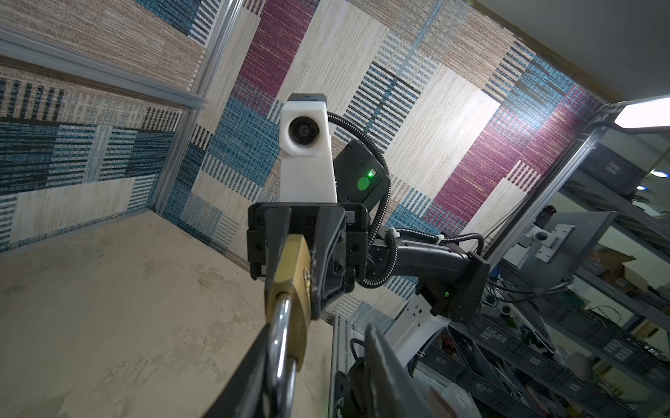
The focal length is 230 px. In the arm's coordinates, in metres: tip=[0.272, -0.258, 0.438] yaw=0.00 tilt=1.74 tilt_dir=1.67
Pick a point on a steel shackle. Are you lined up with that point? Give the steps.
Steel shackle: at (283, 344)
Going straight down, the gripper lands at: (311, 350)
Error right in the picture ~ -0.015 m
Error up in the picture ~ -0.014 m, after correcting for the viewing angle (in raw pixels, the point is above the landing spot)
Picture right, in the arm's axes = (cos(yaw), sin(yaw)) = (cos(0.00), sin(0.00)) = (1.000, 0.000)
Picture up, in the arm's axes = (-sin(yaw), cos(yaw)) = (0.000, 1.000)
Move = error right * picture right + error up * picture up = -0.015 * (1.000, 0.000) + (-0.014) * (0.000, 1.000) = (-0.015, -0.014) m
New position = tip + move = (0.272, -0.258) + (-0.015, -0.014) = (0.257, -0.272) m
Distance to move = sqrt((-0.015)**2 + (-0.014)**2) = 0.021 m
Lined up (within 0.02 m)? 0.021 >= 0.02, so no
